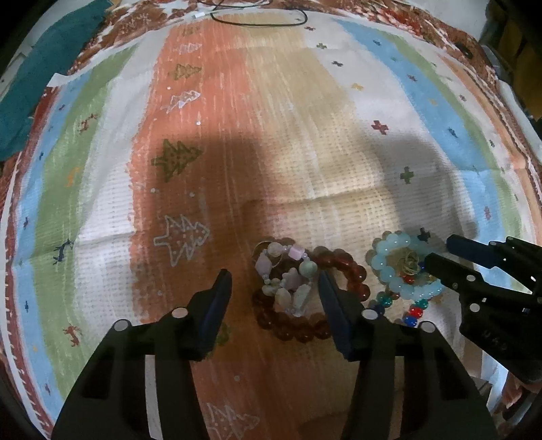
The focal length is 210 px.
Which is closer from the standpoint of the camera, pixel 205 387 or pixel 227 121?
pixel 205 387

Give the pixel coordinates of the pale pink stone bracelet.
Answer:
(288, 281)

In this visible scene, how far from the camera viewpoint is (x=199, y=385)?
9.9 cm

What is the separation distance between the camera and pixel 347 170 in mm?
154

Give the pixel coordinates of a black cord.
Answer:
[257, 25]

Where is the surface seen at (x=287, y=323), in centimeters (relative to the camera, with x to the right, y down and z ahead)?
(0.8, 6.3, 12.1)

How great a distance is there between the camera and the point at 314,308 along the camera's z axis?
127mm

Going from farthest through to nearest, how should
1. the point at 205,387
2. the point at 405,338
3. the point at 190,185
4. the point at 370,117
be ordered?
1. the point at 370,117
2. the point at 190,185
3. the point at 205,387
4. the point at 405,338

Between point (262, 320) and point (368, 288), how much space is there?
7.6 cm

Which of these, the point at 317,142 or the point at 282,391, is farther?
the point at 317,142

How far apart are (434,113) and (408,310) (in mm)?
252

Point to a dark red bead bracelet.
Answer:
[342,267]

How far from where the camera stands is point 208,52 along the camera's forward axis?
190mm

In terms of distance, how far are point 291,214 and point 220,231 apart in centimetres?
5.0

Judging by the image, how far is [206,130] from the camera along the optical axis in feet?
0.511

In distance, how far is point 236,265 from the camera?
13.0 cm

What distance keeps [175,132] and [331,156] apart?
0.133 meters

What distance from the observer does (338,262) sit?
0.440 feet

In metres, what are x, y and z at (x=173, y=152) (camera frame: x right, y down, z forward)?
(-0.081, -0.058, 0.148)

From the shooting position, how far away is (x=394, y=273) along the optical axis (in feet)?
0.440
